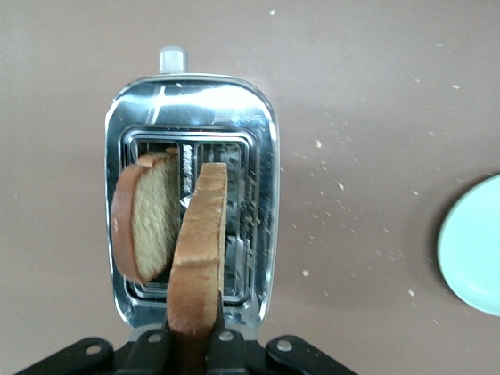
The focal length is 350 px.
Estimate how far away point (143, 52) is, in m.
0.451
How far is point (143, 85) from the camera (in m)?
0.281
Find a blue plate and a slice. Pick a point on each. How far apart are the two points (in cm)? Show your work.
Blue plate: at (470, 235), depth ≈ 45.2 cm
Slice: at (145, 207), depth ≈ 27.4 cm
Difference across the image ≈ 39.3 cm
Depth difference = 45.2 - 27.4 = 17.8 cm
Distance = √(difference across the image² + depth difference²) = √(39.3² + 17.8²) = 43.1 cm
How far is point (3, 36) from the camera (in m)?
0.464
